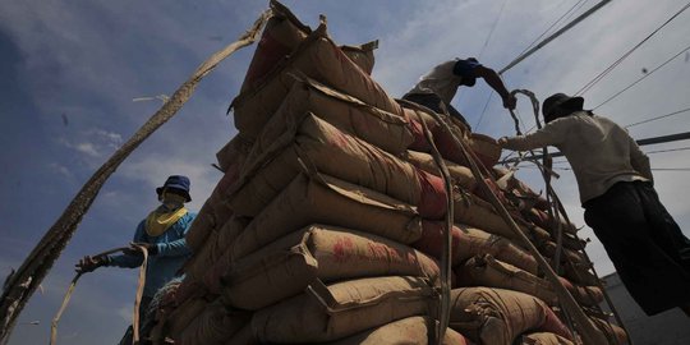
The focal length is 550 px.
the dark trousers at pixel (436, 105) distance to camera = 3.28 m
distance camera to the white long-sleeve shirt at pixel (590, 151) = 3.08 m
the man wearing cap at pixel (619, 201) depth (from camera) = 2.87 m
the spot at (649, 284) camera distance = 2.70 m
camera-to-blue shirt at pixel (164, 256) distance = 3.61 m
